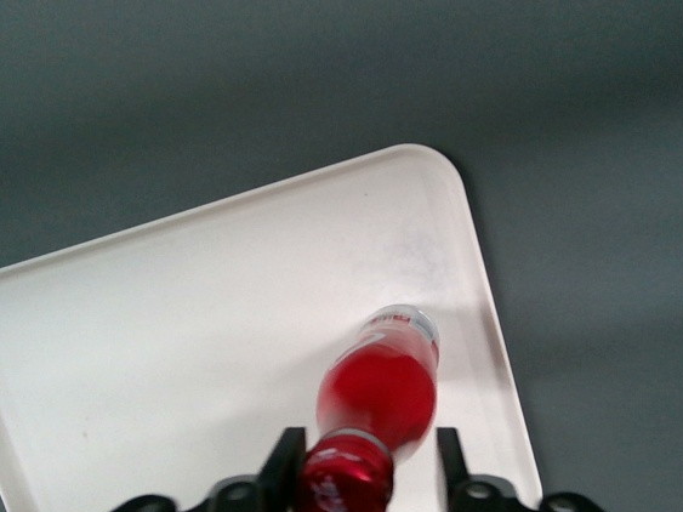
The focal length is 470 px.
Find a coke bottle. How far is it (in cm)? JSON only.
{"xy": [379, 388], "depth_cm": 17.6}
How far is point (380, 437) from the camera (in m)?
0.158
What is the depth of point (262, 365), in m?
0.316
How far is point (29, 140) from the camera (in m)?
0.308
